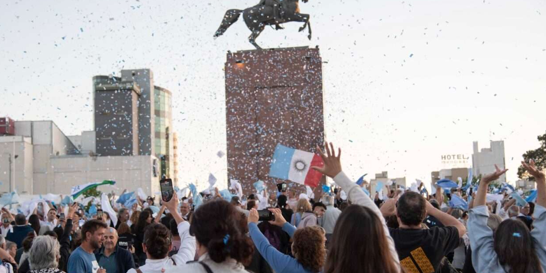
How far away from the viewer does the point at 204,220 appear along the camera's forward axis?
10.7 feet

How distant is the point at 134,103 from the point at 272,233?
66.4m

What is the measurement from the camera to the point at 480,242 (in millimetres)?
4658

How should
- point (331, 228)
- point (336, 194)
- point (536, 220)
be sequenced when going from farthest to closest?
point (336, 194), point (331, 228), point (536, 220)

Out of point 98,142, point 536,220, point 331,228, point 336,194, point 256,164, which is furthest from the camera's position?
point 98,142

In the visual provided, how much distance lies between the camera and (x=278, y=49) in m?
26.1

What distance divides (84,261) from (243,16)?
65.7 ft

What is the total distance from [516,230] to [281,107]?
70.6ft

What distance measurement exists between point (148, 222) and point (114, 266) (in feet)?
9.75

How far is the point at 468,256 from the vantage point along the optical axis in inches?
230

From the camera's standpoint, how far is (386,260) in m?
3.26

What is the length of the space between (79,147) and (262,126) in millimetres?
45646

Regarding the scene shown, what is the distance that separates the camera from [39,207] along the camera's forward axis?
1739 cm

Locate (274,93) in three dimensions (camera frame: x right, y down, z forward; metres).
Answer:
(0.07, -1.59, 25.97)

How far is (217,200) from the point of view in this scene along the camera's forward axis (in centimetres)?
332

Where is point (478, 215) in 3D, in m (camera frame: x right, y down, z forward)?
(1.39, 0.53, 4.72)

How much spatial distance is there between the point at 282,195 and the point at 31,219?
14.2 feet

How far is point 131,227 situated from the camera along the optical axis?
1033 cm

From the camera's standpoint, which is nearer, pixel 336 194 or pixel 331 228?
pixel 331 228

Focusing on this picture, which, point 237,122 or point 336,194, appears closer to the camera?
point 336,194

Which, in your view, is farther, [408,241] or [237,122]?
[237,122]

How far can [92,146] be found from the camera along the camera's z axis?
6874 centimetres

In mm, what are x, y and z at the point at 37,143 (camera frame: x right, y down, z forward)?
(-20078, 638, 59676)
